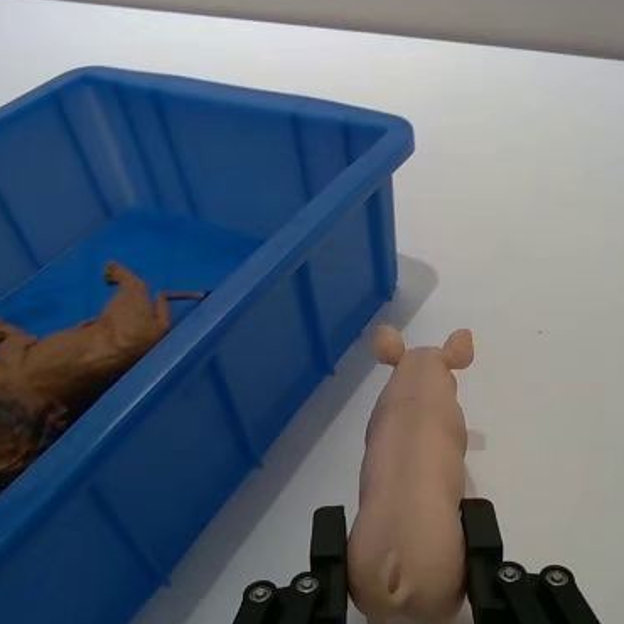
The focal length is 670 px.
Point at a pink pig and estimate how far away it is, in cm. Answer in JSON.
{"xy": [405, 550], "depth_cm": 15.5}
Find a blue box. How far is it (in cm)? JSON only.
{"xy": [243, 194], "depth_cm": 30.6}
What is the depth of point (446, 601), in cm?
15.4
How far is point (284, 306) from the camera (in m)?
0.213
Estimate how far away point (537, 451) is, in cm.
22.8
